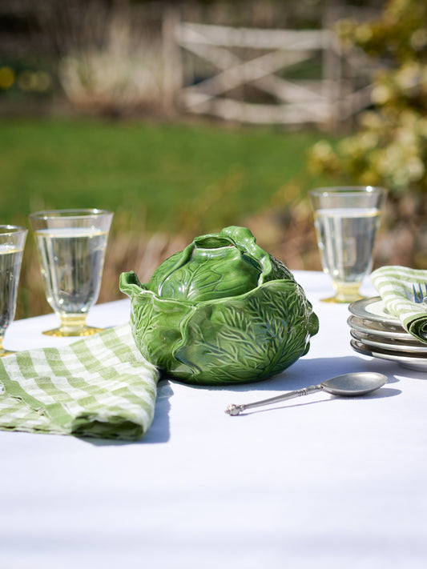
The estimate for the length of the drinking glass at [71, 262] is 0.17 m.
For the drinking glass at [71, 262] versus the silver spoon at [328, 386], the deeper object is the drinking glass.
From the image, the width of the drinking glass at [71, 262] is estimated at 0.09 m.
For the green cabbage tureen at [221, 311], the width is 0.21 m.
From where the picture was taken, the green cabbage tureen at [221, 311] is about 1.28 m away.
